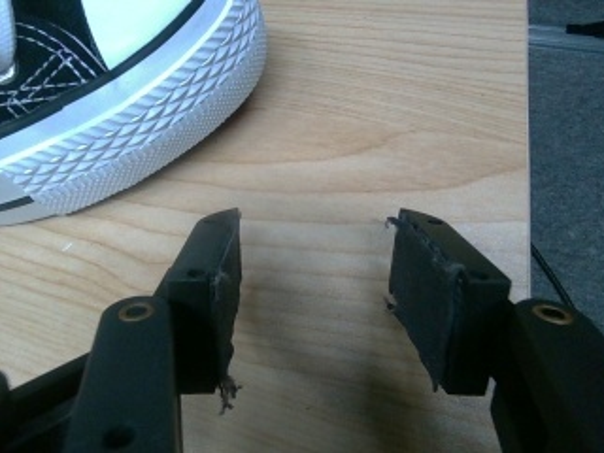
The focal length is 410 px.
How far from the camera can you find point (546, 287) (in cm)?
75.7

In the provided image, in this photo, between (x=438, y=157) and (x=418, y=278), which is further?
(x=438, y=157)

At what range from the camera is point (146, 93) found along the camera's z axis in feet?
0.35

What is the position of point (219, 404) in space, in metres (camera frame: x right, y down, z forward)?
(-0.020, 0.044, 0.099)

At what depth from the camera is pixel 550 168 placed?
88.4cm

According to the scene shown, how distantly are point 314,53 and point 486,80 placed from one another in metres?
0.07

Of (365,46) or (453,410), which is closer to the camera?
(453,410)

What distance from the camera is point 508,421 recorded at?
0.220 ft

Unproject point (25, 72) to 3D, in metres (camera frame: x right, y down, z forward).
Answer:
(-0.070, -0.039, 0.099)

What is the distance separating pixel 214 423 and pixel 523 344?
0.231 ft

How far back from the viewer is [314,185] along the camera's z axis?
131 mm

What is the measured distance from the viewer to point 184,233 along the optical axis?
12.4 cm

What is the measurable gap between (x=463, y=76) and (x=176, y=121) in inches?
4.14

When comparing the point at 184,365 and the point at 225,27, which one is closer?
the point at 184,365

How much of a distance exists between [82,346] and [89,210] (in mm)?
45

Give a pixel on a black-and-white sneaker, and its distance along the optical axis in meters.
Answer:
(68, 104), 0.102 meters

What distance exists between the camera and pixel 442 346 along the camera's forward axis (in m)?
0.07

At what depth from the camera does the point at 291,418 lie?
0.10 meters
